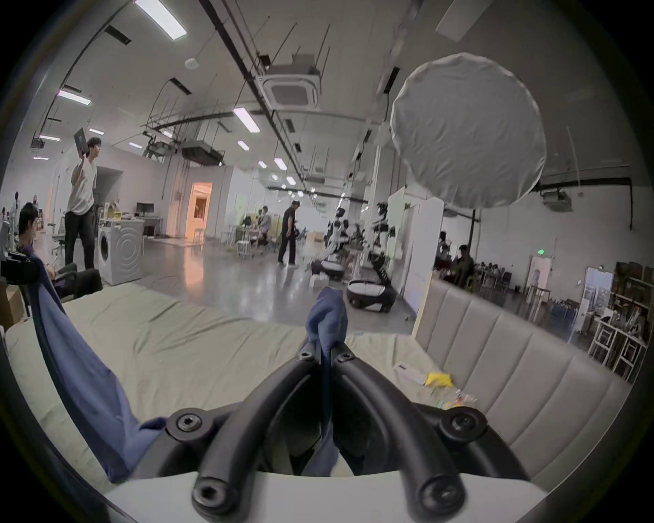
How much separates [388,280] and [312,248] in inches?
170.56

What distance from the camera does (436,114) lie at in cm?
65.3

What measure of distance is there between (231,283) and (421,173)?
3.05 m

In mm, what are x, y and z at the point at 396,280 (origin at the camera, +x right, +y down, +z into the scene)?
(1405, 378, 3727)

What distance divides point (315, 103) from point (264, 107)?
1484mm

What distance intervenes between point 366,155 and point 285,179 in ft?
10.85

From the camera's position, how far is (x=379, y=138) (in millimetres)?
3986

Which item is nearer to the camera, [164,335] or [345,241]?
[164,335]

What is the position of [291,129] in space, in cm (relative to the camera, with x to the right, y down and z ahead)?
(-134.5, -498.4, 614.5)

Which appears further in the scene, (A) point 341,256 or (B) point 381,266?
(A) point 341,256

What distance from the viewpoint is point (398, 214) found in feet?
12.05

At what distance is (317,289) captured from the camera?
11.180 feet

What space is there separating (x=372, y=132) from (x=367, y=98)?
59.03 inches

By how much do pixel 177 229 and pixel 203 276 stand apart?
4.91 metres

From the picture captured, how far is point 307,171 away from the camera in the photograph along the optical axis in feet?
24.78

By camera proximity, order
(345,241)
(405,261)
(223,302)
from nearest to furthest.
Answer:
1. (223,302)
2. (405,261)
3. (345,241)

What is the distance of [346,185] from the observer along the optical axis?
7.24 meters

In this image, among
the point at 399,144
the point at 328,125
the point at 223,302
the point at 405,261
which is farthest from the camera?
the point at 328,125

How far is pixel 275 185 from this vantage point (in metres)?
7.21

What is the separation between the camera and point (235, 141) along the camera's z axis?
6009mm

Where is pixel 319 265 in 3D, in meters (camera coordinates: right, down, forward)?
(-0.164, 0.084, 3.954)

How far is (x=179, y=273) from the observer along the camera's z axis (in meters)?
2.78

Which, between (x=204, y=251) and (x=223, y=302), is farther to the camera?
(x=204, y=251)
